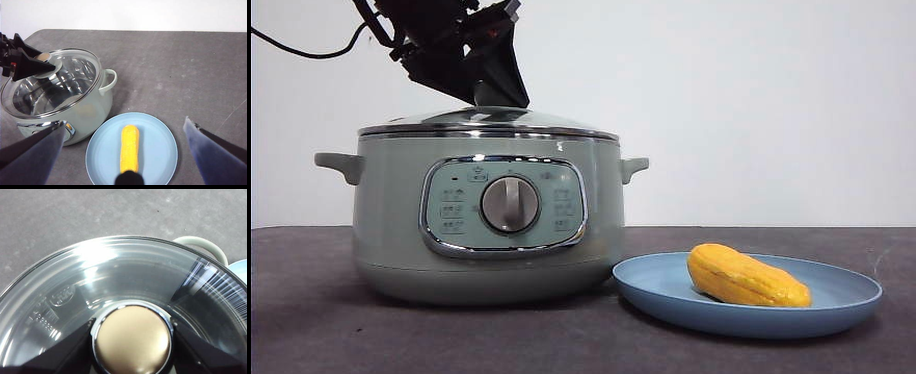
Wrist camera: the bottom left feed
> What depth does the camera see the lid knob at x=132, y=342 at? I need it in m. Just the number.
0.10
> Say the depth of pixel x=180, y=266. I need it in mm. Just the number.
209
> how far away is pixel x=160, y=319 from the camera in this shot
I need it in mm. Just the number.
103
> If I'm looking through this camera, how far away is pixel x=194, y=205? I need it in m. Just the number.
0.44
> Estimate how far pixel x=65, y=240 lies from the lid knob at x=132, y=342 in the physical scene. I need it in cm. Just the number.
34
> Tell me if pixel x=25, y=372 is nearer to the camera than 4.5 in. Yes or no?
yes
